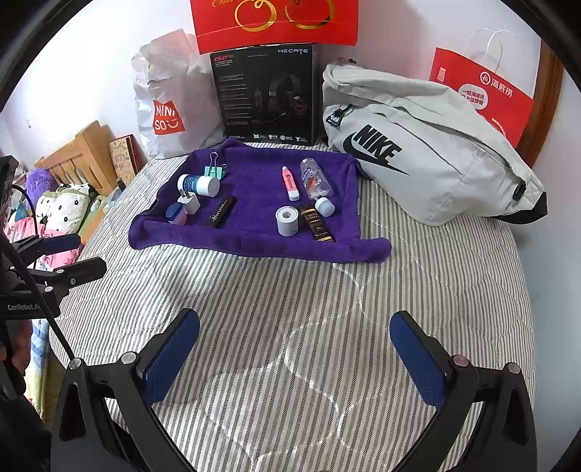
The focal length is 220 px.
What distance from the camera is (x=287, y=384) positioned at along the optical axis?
0.675ft

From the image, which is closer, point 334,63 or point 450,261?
point 450,261

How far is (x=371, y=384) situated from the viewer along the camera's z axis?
0.653 feet

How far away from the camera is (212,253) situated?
30.7cm

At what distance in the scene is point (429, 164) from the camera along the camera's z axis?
253mm

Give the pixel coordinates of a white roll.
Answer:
(287,220)

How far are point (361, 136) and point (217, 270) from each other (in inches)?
12.37

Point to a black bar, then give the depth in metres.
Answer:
(220,211), 0.332 metres

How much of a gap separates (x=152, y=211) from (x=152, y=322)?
182mm

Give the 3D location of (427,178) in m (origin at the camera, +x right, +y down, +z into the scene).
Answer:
(0.186, -0.097, 0.264)

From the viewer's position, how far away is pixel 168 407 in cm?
18.2

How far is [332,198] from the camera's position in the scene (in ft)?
1.163

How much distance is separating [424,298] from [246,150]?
0.398 metres

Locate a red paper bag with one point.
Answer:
(487, 94)

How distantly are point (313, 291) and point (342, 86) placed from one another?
0.331 metres

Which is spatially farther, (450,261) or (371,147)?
(371,147)

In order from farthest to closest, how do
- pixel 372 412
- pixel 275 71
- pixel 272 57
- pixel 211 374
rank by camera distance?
pixel 275 71 → pixel 272 57 → pixel 211 374 → pixel 372 412

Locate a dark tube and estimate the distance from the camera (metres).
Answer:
(316, 222), 0.312 metres

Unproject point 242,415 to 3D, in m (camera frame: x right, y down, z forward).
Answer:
(-0.056, 0.179, 0.185)

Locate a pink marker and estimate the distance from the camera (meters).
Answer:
(290,182), 0.363 meters

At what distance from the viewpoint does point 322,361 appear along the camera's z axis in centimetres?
21.9

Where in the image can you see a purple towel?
(254, 243)

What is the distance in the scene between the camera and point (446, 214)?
0.287 meters
